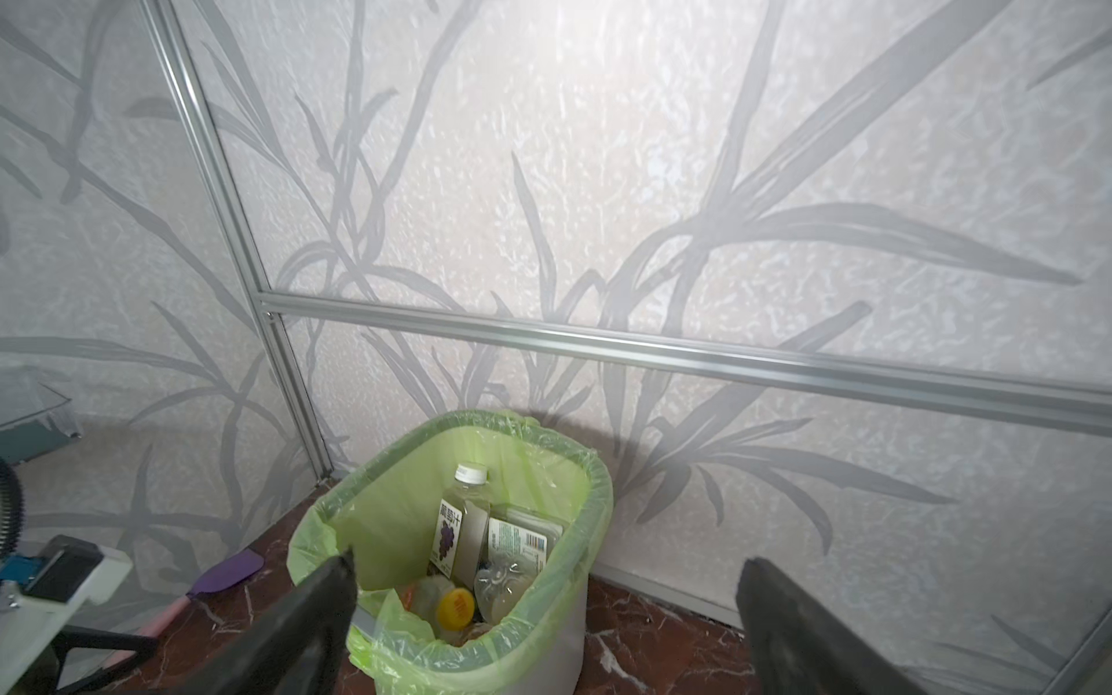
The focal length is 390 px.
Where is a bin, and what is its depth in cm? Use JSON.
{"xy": [376, 515], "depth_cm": 43.5}
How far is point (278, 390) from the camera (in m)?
0.82
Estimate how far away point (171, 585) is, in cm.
69.7
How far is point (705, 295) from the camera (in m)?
0.44
